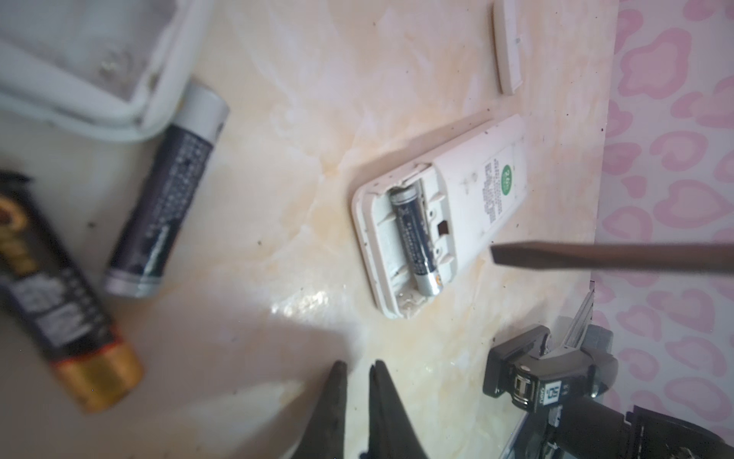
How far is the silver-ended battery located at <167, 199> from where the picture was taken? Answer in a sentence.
The silver-ended battery located at <167, 199> sits 5.2 cm from the camera.
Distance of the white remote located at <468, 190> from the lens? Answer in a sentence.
The white remote located at <468, 190> has a depth from the camera of 10.9 cm.
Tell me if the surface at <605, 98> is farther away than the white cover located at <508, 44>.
yes
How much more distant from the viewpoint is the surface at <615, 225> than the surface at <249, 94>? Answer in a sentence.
The additional distance from the camera to the surface at <615, 225>, beyond the surface at <249, 94>, is 40.7 cm.
